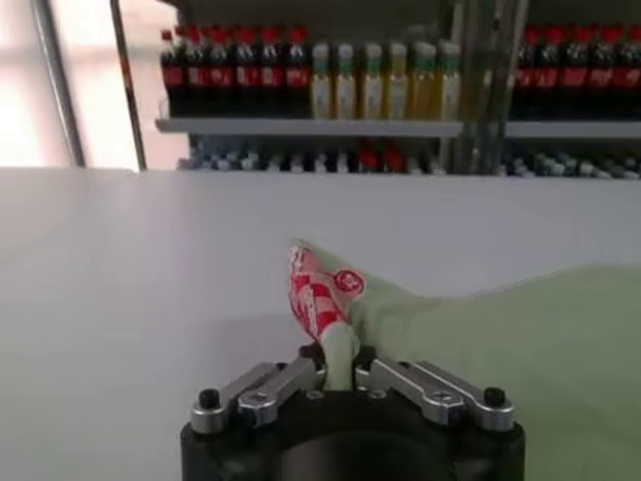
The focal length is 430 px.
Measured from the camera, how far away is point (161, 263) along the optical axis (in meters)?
0.38

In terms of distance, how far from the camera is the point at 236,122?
1.23 meters

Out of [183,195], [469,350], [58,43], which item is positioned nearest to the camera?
[469,350]

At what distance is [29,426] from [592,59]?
1428mm

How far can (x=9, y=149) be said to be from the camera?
198.9 cm

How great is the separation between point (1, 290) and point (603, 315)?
452 mm

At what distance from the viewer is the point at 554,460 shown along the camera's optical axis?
207 millimetres

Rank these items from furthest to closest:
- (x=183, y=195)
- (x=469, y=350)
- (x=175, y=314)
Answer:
(x=183, y=195) → (x=175, y=314) → (x=469, y=350)

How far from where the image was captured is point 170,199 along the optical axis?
50.1cm

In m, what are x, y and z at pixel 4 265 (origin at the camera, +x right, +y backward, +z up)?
(-0.277, -0.368, -0.022)

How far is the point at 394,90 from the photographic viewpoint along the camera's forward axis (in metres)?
1.21

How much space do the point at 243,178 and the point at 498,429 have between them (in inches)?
18.15

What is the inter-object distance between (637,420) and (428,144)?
1.31m

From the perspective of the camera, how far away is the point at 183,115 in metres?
1.26

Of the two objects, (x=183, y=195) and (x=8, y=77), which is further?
(x=8, y=77)

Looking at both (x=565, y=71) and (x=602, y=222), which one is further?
(x=565, y=71)

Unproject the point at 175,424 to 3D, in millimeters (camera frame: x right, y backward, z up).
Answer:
(-78, -227, -98)

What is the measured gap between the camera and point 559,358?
26.2cm

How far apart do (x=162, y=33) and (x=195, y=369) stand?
3.961 feet

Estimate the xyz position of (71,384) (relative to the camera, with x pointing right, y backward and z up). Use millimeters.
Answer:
(-148, -250, -86)

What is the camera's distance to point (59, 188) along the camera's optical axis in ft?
1.75

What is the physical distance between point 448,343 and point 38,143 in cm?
225.0
